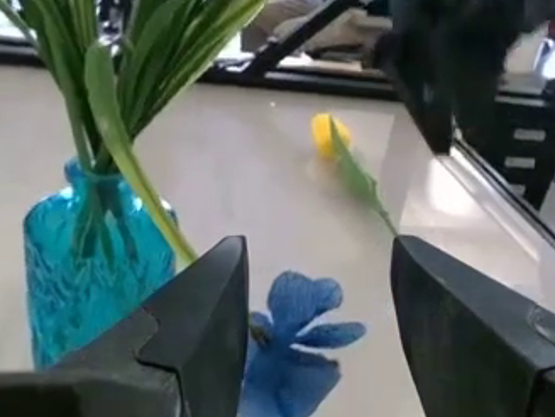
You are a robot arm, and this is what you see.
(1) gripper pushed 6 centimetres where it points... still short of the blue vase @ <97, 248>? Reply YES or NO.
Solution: YES
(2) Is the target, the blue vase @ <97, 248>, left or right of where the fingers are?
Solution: Left, no doubt.
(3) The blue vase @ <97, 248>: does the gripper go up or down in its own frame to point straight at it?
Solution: The gripper should go down.
